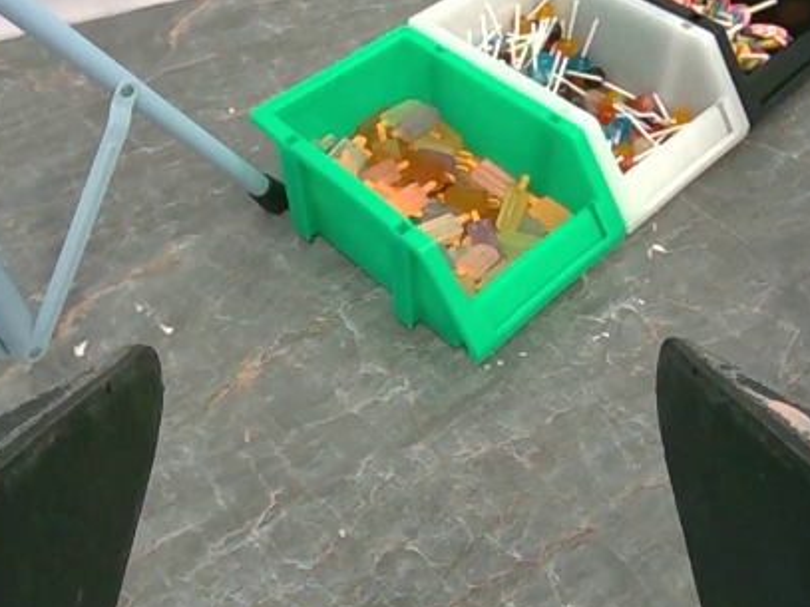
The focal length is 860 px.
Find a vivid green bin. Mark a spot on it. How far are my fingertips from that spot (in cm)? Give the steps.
Where the fingertips would meet: at (404, 361), depth ≈ 14.9 cm
Vivid green bin: at (405, 66), depth ≈ 52.6 cm
Ahead = object depth − fingertip depth = 52.6 − 14.9 = 37.7 cm
Right of the fingertips ≈ -0.4 cm
Down from the fingertips ≈ -13.3 cm
Total distance = √(ahead² + right² + down²) = √(37.7² + (-0.4)² + (-13.3)²) = 40.0 cm
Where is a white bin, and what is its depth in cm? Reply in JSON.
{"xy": [657, 52], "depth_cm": 53.8}
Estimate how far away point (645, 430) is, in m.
0.43
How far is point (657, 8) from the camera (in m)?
0.53
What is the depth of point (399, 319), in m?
0.48
